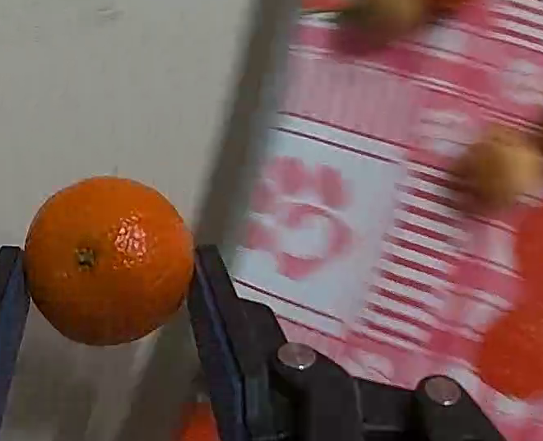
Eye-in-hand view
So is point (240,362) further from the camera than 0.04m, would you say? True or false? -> True
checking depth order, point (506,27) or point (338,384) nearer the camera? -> Point (338,384)
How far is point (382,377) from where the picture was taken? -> About 0.191m
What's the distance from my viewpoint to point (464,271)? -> About 0.187m
